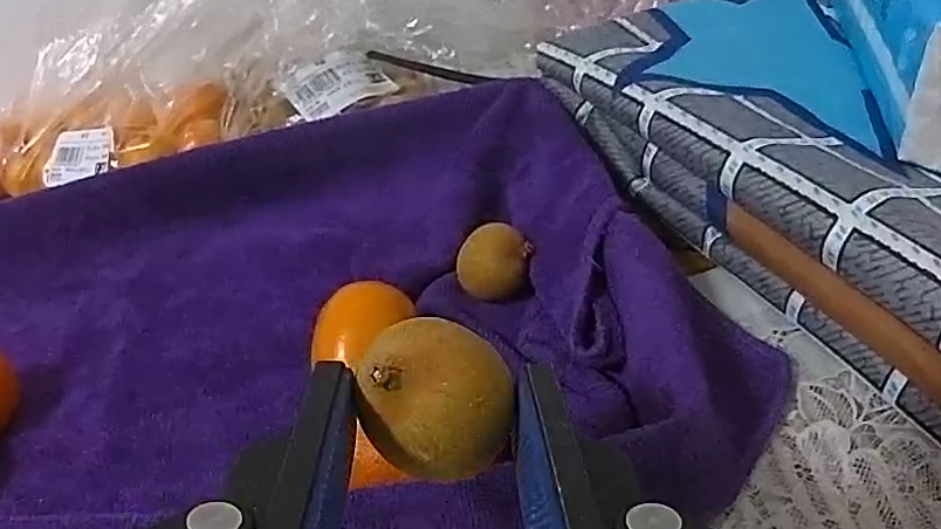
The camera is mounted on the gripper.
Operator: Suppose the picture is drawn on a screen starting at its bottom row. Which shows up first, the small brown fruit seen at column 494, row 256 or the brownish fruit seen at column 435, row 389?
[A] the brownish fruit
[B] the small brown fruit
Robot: A
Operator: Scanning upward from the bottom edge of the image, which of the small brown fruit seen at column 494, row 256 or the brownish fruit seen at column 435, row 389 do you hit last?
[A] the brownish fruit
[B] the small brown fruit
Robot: B
